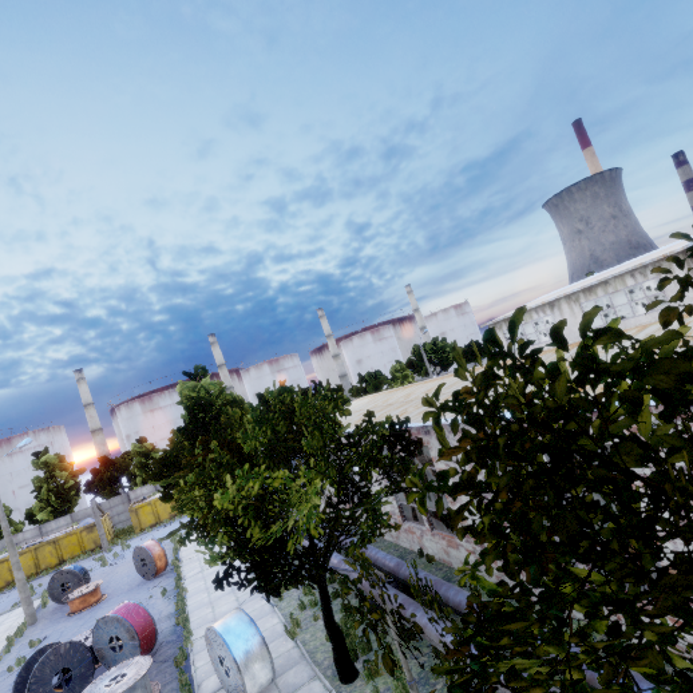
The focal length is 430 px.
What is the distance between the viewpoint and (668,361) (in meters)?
1.77

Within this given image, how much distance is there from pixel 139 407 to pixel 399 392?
67.4 m

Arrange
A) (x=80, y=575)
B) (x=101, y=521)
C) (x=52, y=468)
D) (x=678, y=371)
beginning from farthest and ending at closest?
(x=52, y=468) > (x=101, y=521) > (x=80, y=575) > (x=678, y=371)

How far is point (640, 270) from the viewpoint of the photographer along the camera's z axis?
28130 millimetres

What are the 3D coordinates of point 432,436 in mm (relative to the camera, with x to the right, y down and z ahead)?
(2677, 2878, 13296)

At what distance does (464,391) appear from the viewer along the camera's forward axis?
2238 millimetres

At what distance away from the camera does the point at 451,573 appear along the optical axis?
13.9 meters

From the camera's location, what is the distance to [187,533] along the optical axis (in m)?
10.2

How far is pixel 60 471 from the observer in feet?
157

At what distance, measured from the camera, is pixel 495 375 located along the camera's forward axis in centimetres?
217

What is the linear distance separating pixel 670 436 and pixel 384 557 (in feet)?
43.2

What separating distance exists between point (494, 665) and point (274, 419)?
954cm

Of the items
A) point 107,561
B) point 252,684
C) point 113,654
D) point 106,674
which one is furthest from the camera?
point 107,561

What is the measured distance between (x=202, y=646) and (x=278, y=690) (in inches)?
202

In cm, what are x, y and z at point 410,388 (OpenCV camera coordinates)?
(345, 242, 2332)

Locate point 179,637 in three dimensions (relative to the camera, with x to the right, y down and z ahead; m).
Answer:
(-6.35, 11.18, 15.81)

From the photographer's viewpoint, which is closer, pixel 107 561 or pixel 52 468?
pixel 107 561

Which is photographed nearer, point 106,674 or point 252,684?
point 252,684

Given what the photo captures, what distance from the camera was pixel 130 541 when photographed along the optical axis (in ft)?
126

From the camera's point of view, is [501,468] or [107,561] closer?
[501,468]

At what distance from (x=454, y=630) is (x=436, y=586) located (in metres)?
10.7

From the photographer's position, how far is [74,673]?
532 inches

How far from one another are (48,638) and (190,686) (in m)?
14.1
